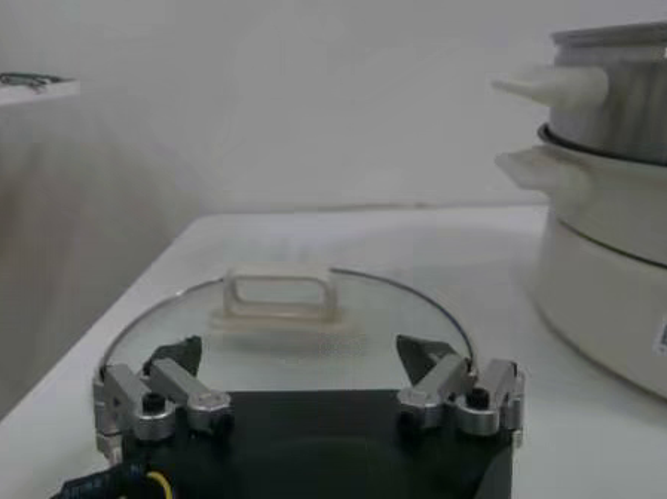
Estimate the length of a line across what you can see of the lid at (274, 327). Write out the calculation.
Physical size ≈ 28.3 cm
Endpoints: (129, 327), (461, 327)
Size in the image = 461 − 129 = 332 px
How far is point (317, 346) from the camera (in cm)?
38.4
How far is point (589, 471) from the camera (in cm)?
25.8
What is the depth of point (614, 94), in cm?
27.6
